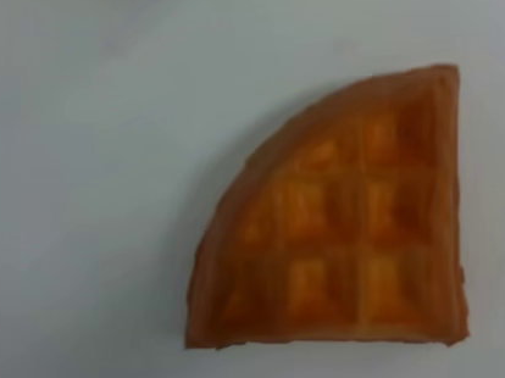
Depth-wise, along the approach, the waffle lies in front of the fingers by 0.076 m.
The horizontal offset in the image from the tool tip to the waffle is 0.016 m right.
